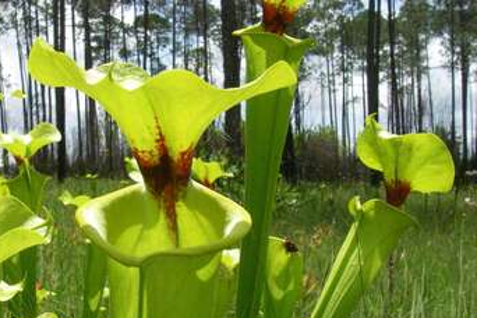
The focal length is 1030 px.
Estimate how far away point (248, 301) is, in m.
0.615
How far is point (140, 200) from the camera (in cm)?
48.8
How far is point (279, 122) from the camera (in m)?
0.582
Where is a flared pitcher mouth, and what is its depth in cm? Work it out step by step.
Position in the image: (149, 228)
Opposite edges: (78, 225), (250, 223)
Size in pixels = √((250 − 78)² + (225 − 223)²) = 172 px
Real size ≈ 8.1 cm
Depth = focal length × real size ÷ size in pixels = 1030 × 8.1 ÷ 172 = 48.5 cm
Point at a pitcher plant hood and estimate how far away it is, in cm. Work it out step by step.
Position in the image: (154, 112)
Opposite edges: (28, 70), (293, 84)
Size in pixels = √((293 − 28)² + (84 − 70)²) = 265 px
Real size ≈ 11.7 cm
Depth = focal length × real size ÷ size in pixels = 1030 × 11.7 ÷ 265 = 45.5 cm
